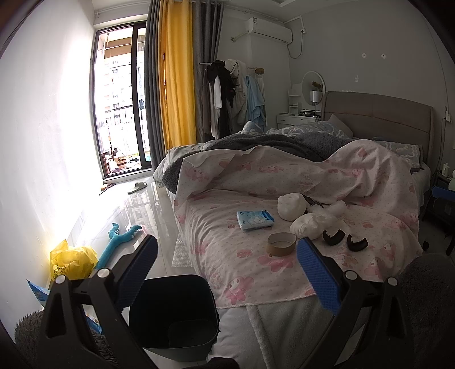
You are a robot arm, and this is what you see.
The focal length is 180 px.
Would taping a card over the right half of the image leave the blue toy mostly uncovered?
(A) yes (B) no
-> A
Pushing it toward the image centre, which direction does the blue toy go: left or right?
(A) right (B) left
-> A
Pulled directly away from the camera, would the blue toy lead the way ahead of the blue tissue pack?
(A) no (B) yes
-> B
